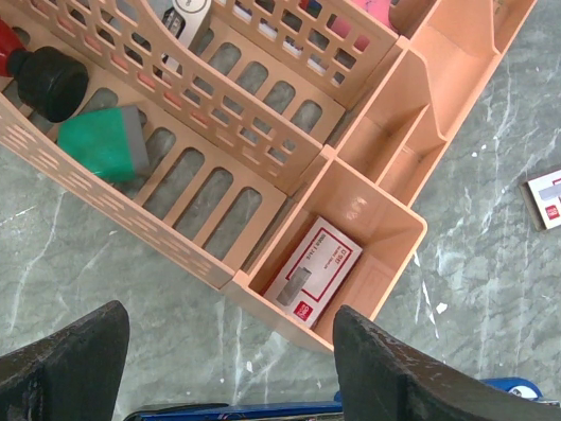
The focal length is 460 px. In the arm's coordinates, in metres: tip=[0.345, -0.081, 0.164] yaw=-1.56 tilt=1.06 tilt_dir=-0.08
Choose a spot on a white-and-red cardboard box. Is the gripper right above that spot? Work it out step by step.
White-and-red cardboard box: pixel (303, 286)
Where the gripper would land: (203, 323)
Offset right in the image ≈ 0.063 m
Offset up in the image ≈ 0.023 m
Image right, in the arm's axes = (cos(yaw), sin(yaw)) = (cos(-1.56), sin(-1.56)) = (0.011, -1.000)
Image up, in the arm's axes = (-sin(yaw), cos(yaw)) = (1.000, 0.011)
Move = offset right × image right + offset up × image up = 0.063 × (0.011, -1.000) + 0.023 × (1.000, 0.011) = (0.024, -0.063) m
Goal = tip + move = (0.345, -0.081) + (0.024, -0.063) = (0.369, -0.144) m
Length of the move = √(0.024² + (-0.063)²) = 0.067 m
Lined up (within 0.02 m)? 0.067 ≥ 0.02, so no
